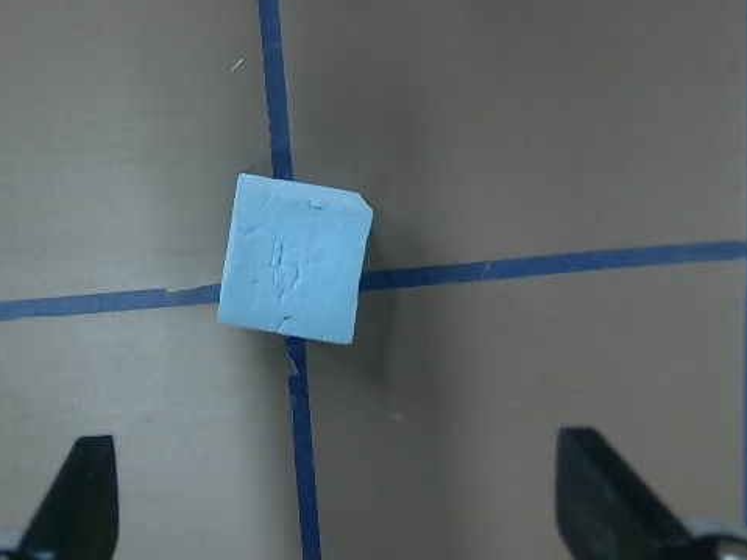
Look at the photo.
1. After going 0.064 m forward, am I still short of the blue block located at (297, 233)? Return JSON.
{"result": true}
